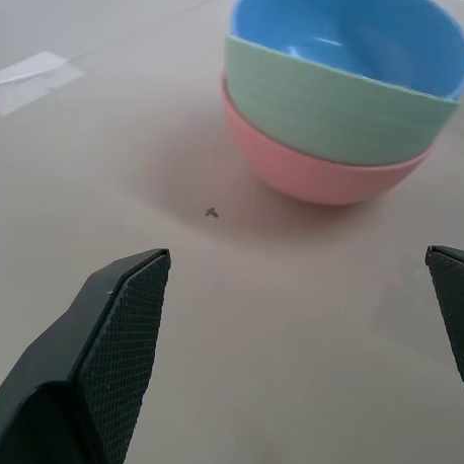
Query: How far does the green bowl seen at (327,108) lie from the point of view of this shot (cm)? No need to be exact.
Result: 18 cm
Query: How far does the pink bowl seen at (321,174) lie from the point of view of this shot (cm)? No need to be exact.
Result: 21 cm
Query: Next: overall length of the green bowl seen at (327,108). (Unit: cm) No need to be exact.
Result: 11 cm
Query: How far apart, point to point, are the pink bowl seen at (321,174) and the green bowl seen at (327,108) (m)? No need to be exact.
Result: 0.04 m
